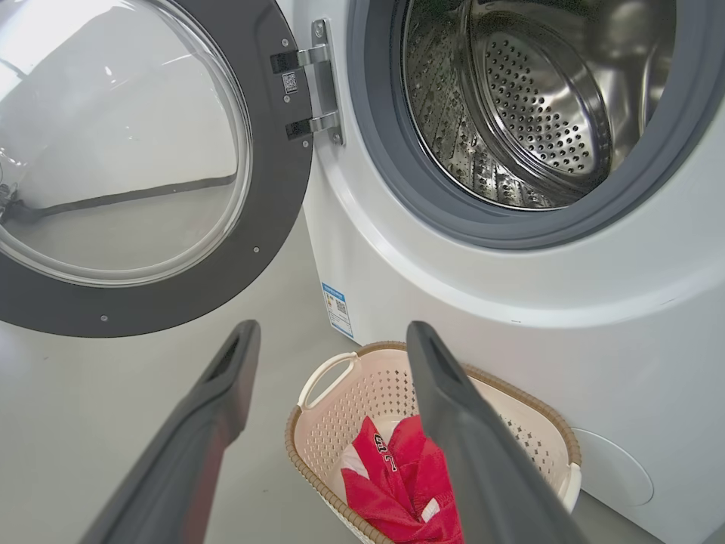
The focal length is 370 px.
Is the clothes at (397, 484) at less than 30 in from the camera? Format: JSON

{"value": true}

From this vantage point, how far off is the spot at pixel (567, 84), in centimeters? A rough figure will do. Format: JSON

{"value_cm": 58}

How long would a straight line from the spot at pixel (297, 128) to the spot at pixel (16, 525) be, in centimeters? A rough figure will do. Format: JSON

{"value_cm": 67}

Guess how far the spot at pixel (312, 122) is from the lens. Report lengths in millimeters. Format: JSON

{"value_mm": 451}

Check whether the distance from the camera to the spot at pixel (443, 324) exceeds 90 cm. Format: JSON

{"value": false}

